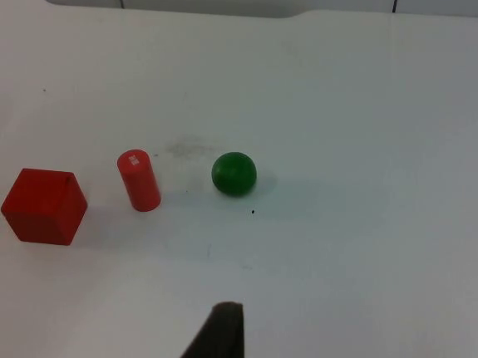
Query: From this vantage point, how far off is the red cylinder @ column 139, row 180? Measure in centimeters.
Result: 46.6 cm
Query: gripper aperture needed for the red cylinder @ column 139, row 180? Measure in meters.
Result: 0.029 m
